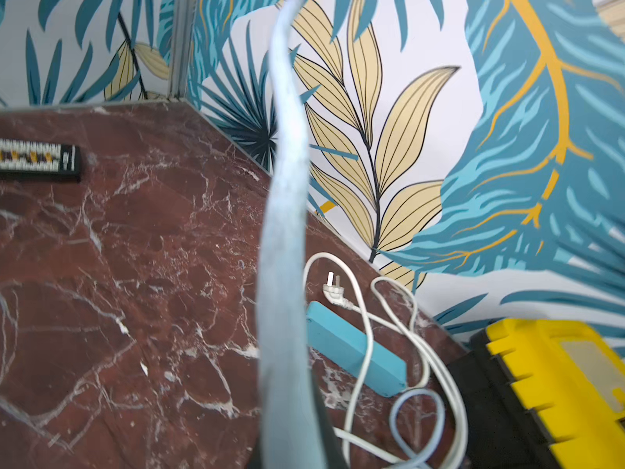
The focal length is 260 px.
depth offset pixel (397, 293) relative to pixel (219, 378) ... 25 centimetres
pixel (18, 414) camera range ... 21 centimetres
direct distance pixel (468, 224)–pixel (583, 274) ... 17 centimetres
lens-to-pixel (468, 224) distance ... 49 centimetres
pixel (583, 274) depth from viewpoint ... 44 centimetres
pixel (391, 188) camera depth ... 53 centimetres
